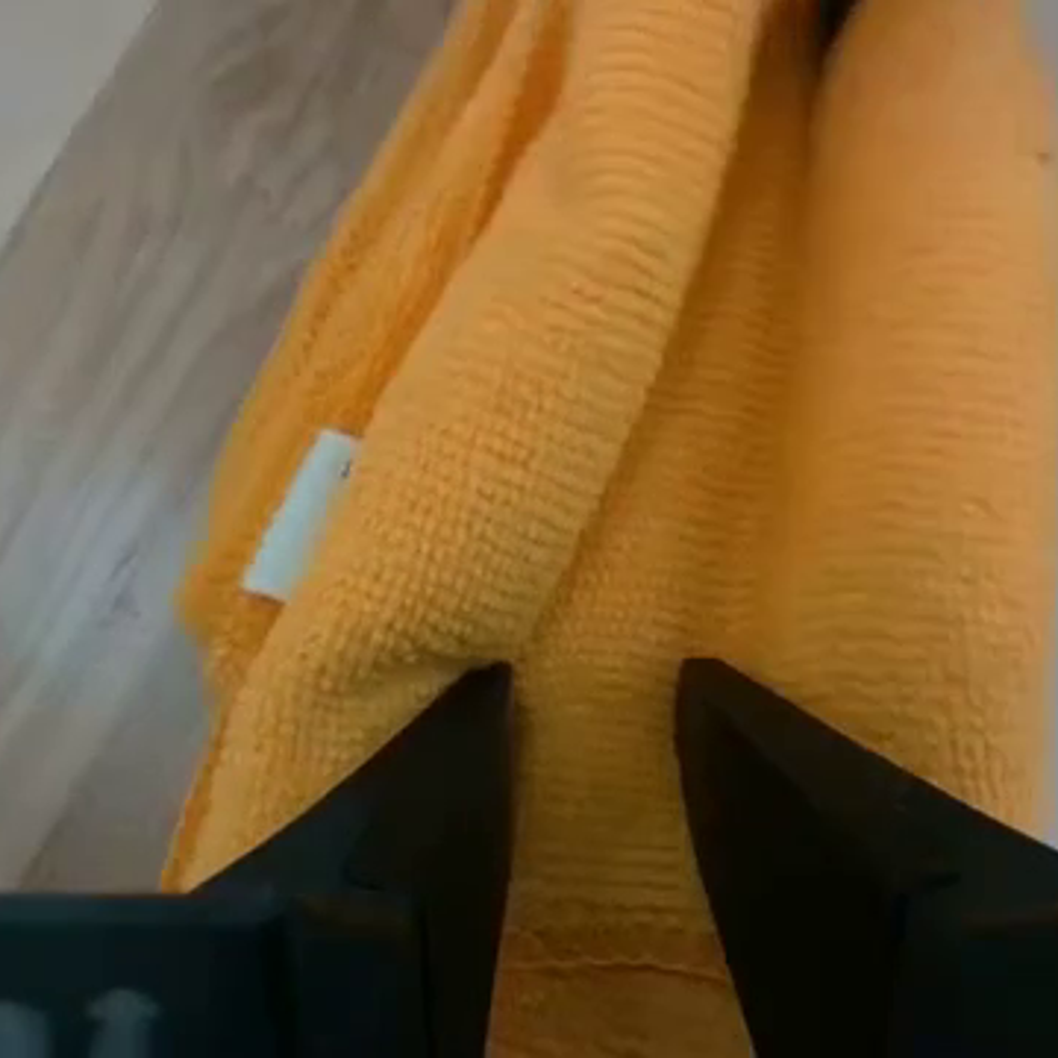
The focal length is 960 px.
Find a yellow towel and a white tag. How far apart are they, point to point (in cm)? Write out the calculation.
Yellow towel: pixel (789, 524), depth ≈ 10.5 cm
White tag: pixel (292, 539), depth ≈ 10.0 cm
Difference across the image ≈ 5.4 cm
Depth difference = 10.5 - 10.0 = 0.5 cm
Straight-line distance = √(difference across the image² + depth difference²) = √(5.4² + 0.5²) = 5.4 cm
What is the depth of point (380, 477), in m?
0.094
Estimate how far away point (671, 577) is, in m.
0.104
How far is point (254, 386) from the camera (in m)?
0.119
